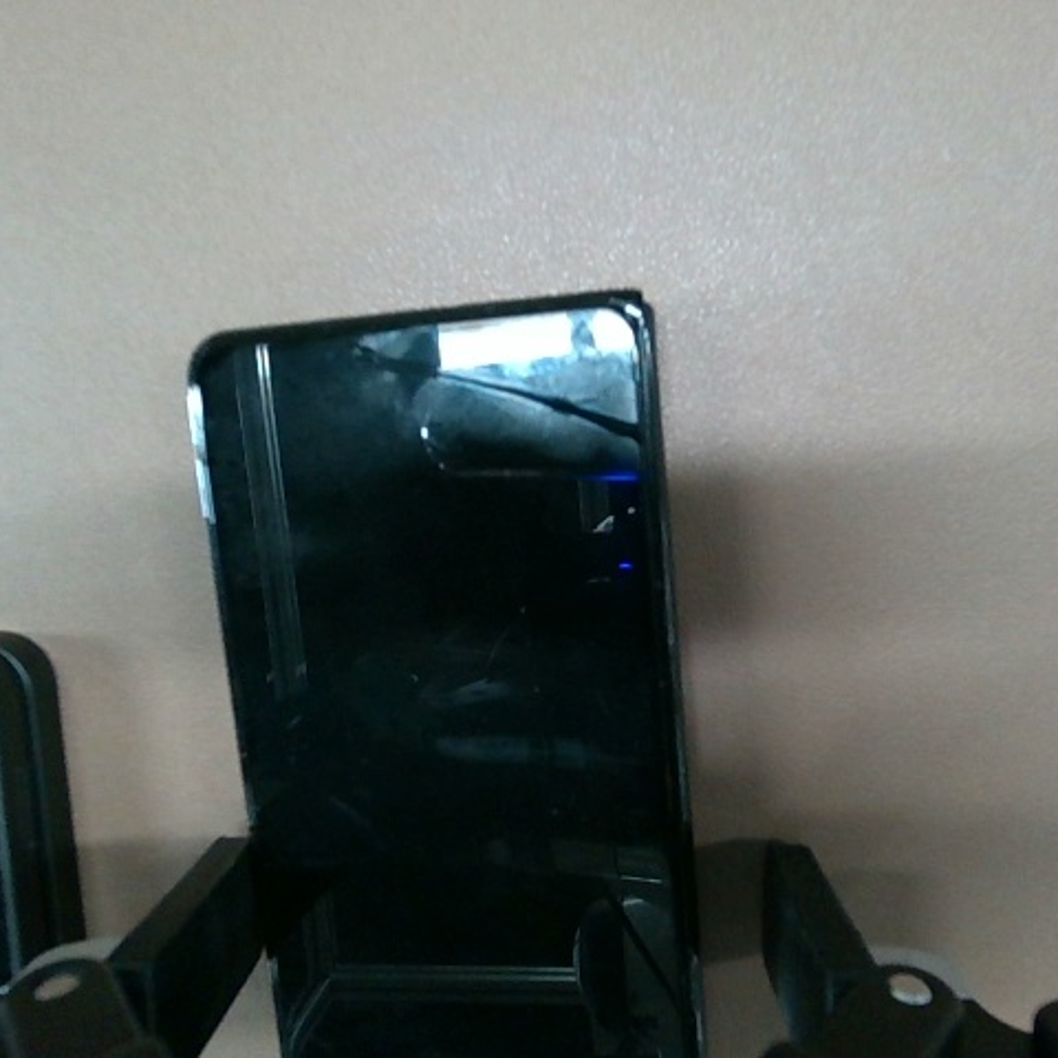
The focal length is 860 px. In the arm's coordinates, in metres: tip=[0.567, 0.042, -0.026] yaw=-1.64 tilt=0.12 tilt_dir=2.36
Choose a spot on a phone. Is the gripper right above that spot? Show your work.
Phone: at (433, 486)
Where the gripper would land: (515, 861)
Offset right in the picture ≈ -0.006 m
Offset up in the picture ≈ 0.076 m
Picture right, in the arm's axes = (cos(yaw), sin(yaw)) = (cos(-1.64), sin(-1.64)) = (-0.069, -0.998)
Picture up, in the arm's axes = (-sin(yaw), cos(yaw)) = (0.998, -0.069)
Move = offset right * picture right + offset up * picture up = -0.006 * (-0.069, -0.998) + 0.076 * (0.998, -0.069) = (0.076, 0.001) m
Goal = tip + move = (0.567, 0.042) + (0.076, 0.001) = (0.643, 0.043) m
Distance to move = sqrt(0.076^2 + 0.001^2) = 0.076 m
Lined up (within 0.02 m)? 0.076 >= 0.02, so no
